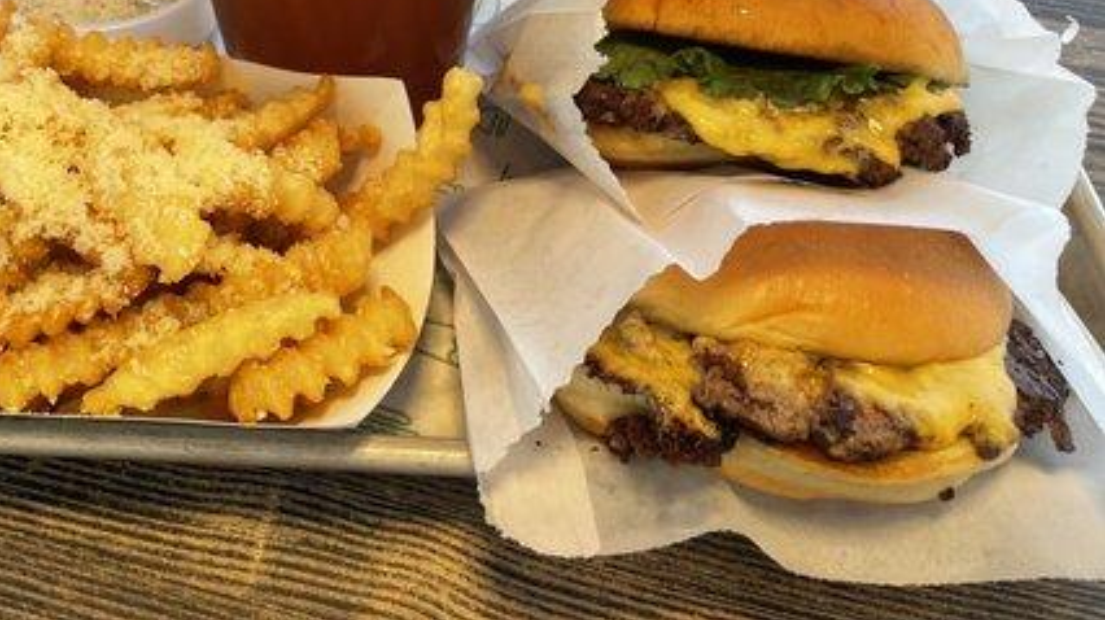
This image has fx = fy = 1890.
Can you tell how far the toasted burger bun at column 844, row 294 is from the camera? Roughly is fine. 459 mm
Camera distance of the melted cheese slice at column 880, row 385? Roughly is fine. 457 mm
Give the depth of the spot at pixel column 276, row 133 relative to the camera. Roughly is fine. 480 mm
